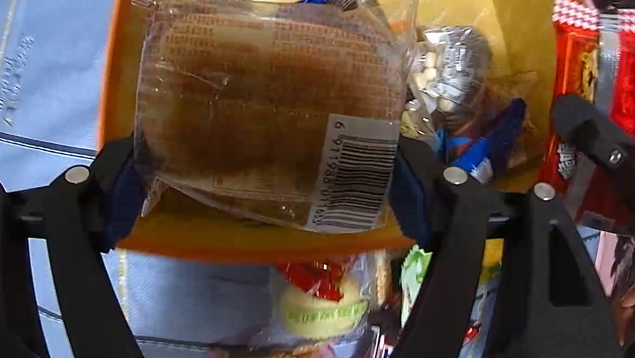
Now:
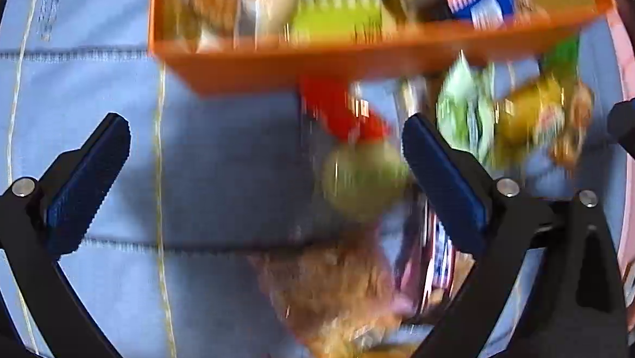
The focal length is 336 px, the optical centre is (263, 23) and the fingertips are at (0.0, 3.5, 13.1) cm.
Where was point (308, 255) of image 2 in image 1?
out of view
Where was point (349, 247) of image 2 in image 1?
[302, 354]
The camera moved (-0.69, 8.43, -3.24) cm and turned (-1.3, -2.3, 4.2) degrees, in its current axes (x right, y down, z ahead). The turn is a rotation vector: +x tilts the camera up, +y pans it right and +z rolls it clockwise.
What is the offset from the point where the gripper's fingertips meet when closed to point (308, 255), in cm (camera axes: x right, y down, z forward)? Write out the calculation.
In image 1: out of view, so can't triangulate
Depth by eye ≈ 19.1 cm
Right of the camera ≈ 3.1 cm
Down from the camera ≈ 16.1 cm
From the fingertips = (right, down, depth) - fingertips = (3.1, 16.1, 19.1) - (0.0, 3.5, 13.1) = (3.1, 12.6, 6.0) cm
Would closing now pinch that exact spot? no
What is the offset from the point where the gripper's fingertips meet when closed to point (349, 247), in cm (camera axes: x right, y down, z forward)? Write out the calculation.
In image 1: (302, 354)
Lens distortion: too large to triangulate
Depth by eye ≈ 19.0 cm
Right of the camera ≈ 5.9 cm
Down from the camera ≈ 15.5 cm
From the fingertips = (right, down, depth) - fingertips = (5.9, 15.5, 19.0) - (0.0, 3.5, 13.1) = (5.9, 12.0, 5.9) cm
Would closing now pinch that exact spot? no
